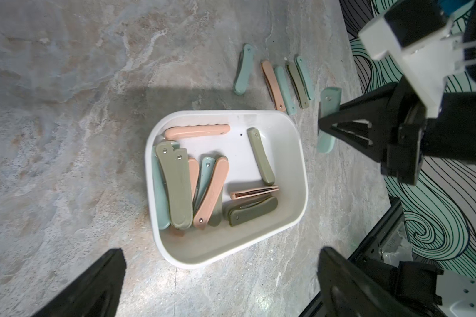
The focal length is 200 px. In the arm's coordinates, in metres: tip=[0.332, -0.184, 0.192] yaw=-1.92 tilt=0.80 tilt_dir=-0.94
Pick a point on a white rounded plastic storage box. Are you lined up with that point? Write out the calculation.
White rounded plastic storage box: pixel (194, 250)
Where the gripper would land, going straight down: (159, 217)
Gap right in the picture ≈ 0.048 m
Gap up in the picture ≈ -0.042 m
Picture right, in the arm's axes = (cos(yaw), sin(yaw)) = (cos(-1.92), sin(-1.92)) = (-0.342, -0.940)
Picture up, in the arm's axes = (-sin(yaw), cos(yaw)) = (0.940, -0.342)
Move = gap right × picture right + gap up × picture up = 0.048 × (-0.342, -0.940) + (-0.042) × (0.940, -0.342) = (-0.056, -0.031) m
Target = tip + move = (0.332, -0.184) + (-0.056, -0.031) = (0.276, -0.215) m
Distance to move = √((-0.056)² + (-0.031)²) = 0.064 m
Lined up (within 0.02 m)? 0.064 ≥ 0.02, so no
